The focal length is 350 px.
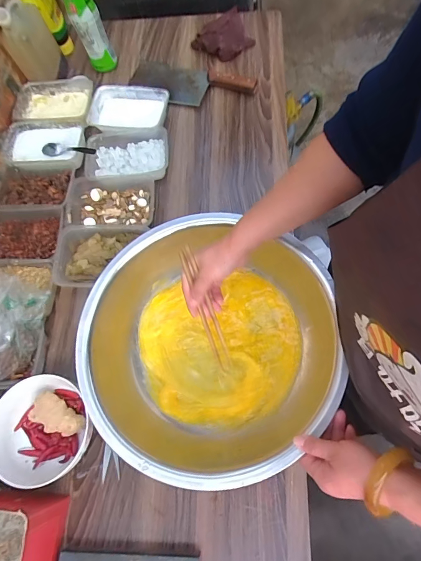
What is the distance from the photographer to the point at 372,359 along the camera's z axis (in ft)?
1.09

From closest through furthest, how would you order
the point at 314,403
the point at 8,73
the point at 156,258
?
the point at 314,403
the point at 156,258
the point at 8,73

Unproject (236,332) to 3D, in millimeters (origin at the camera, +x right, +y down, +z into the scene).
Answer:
(47, 89, 597)

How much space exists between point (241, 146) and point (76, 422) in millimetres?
613

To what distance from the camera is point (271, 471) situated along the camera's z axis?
433 millimetres

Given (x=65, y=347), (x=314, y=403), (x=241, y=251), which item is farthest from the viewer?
(x=65, y=347)

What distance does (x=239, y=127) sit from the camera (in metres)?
0.77

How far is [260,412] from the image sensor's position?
54.3 cm

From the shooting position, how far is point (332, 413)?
1.449ft

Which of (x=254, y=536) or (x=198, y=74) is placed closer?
(x=254, y=536)

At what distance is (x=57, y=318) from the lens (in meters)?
0.66

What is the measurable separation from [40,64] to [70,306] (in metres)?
0.56

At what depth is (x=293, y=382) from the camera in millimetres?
555

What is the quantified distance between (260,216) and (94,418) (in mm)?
349

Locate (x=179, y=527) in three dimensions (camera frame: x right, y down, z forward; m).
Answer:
(-0.045, 0.368, 0.529)

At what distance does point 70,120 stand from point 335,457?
81.2 centimetres

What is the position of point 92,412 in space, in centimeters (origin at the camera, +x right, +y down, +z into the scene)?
(-15.8, 17.8, 48.3)

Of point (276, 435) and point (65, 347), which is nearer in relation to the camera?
point (276, 435)

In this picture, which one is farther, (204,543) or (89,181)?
(89,181)

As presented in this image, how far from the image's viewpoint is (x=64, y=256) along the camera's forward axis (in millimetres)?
667

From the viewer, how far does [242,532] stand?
1.689ft

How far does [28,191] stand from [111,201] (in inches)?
7.08

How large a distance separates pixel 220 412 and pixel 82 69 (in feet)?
2.84
